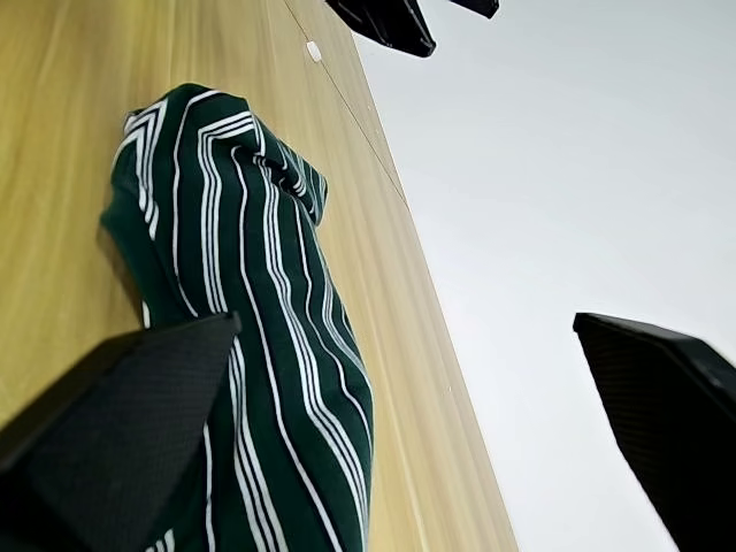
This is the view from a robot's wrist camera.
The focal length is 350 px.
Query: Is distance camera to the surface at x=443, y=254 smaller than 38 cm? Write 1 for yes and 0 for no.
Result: 0
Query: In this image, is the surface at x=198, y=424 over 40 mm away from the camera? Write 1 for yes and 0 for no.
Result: 1
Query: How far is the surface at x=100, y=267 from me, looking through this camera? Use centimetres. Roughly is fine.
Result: Relative to the camera, the surface at x=100, y=267 sits at a depth of 15 cm.
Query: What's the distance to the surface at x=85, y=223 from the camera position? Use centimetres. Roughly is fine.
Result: Along the camera's viewing axis, the surface at x=85, y=223 is 15 cm out.
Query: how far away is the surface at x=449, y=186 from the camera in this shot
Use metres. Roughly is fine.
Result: In camera coordinates, the surface at x=449, y=186 has a depth of 0.80 m.
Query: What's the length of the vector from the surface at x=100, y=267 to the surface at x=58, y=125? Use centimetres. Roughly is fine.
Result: In the real scene, the surface at x=100, y=267 and the surface at x=58, y=125 are separated by 7 cm, point to point.
